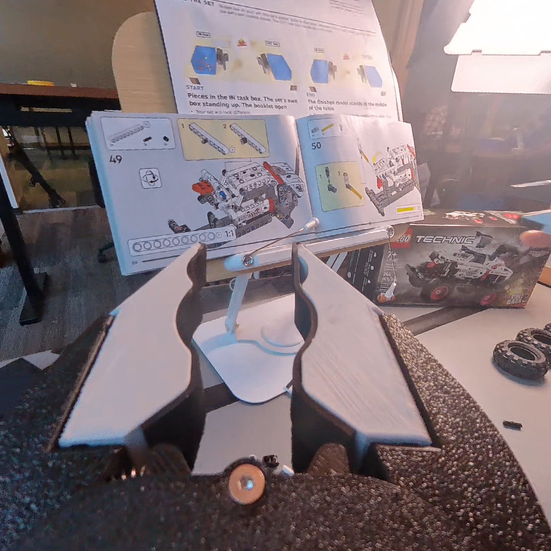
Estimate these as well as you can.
<question>The open instruction booklet @ x=204, y=186 and the white stand @ x=245, y=355: which one is nearer to the camera?</question>
<answer>The open instruction booklet.</answer>
<question>From the large printed sheet @ x=266, y=5, how far is the point at x=295, y=409?</question>
<answer>39.7 cm.</answer>
<question>If I'm looking through this camera, how far away is the point at x=37, y=1?</question>
<answer>254.8 cm.</answer>
<question>What distance is the point at x=160, y=77 from the camera at?</question>
<answer>27.2 cm.</answer>
<question>Depth of the tiny black pin @ x=512, y=425 from the viewer?</question>
<answer>34.9 cm.</answer>
<question>Which one is deeper in the image, the large printed sheet @ x=266, y=5 or the point at x=335, y=380?</question>
<answer>The large printed sheet @ x=266, y=5.</answer>
<question>The point at x=24, y=71 closer than 400 cm to the lens? Return a boolean.</question>
<answer>True</answer>
